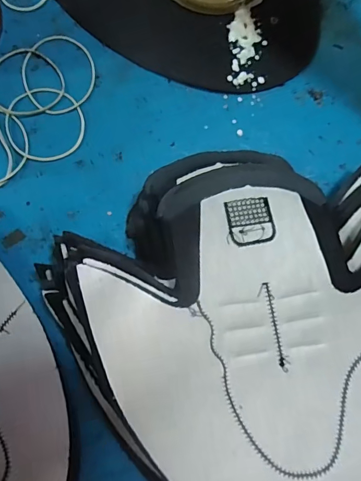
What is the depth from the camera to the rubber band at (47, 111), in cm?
27.6
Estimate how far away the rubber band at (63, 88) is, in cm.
28.5
